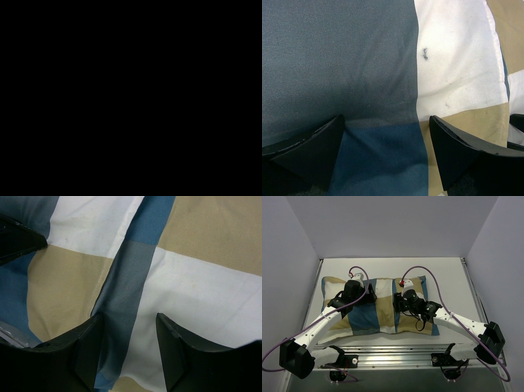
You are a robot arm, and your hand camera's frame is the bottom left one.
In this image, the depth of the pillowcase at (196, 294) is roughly 13.9 cm.
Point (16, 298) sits 18.9 cm from the camera.
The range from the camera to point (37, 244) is 16.4 cm.
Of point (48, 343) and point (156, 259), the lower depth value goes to point (48, 343).
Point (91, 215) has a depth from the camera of 15.8 cm.
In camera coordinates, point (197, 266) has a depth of 14.2 cm.
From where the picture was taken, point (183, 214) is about 14.3 cm away.
